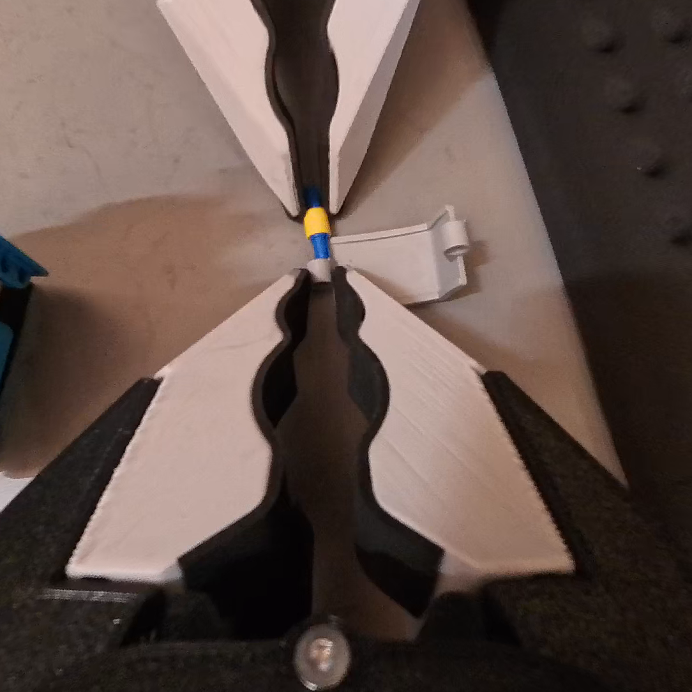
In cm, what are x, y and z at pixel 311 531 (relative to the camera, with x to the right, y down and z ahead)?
(-1.0, 5.0, 14.1)

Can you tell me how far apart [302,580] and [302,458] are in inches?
1.23

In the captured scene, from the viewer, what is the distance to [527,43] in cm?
16.3

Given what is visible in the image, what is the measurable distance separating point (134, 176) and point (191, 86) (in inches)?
1.46

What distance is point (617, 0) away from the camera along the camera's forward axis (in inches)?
6.38

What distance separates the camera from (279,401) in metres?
0.104

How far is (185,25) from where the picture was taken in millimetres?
117

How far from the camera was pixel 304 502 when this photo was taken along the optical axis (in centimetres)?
14.3

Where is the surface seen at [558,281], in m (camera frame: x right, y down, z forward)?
(0.066, -0.020, 0.163)

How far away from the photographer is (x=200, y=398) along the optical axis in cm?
8.9

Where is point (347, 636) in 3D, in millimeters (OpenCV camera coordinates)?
(0, 30, 55)

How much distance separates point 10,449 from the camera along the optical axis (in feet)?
0.452

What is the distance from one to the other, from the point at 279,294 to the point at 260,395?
0.114 feet

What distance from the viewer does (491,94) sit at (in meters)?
0.175

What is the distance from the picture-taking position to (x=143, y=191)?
0.156 m

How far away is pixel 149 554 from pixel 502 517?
0.047 meters
